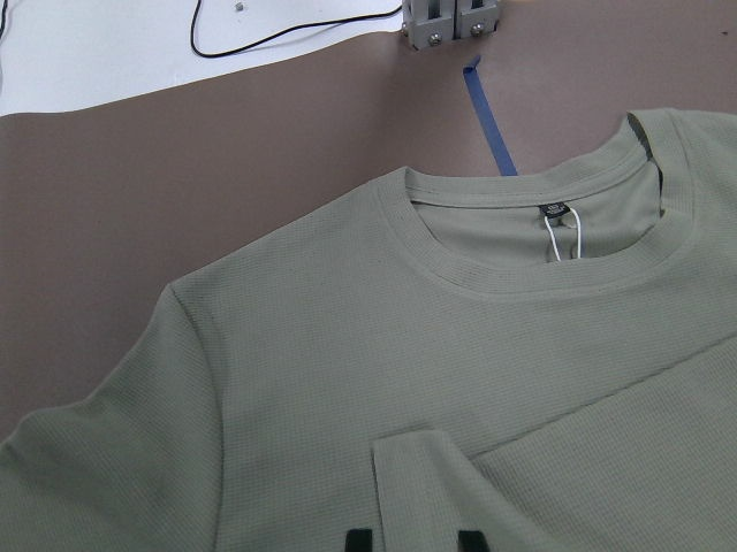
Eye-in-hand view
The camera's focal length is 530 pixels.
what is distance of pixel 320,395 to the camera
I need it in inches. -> Around 11.5 in.
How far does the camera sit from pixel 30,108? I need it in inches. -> Around 23.2 in.
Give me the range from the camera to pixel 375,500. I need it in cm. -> Around 26.1 cm.
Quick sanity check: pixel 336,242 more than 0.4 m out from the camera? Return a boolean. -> False
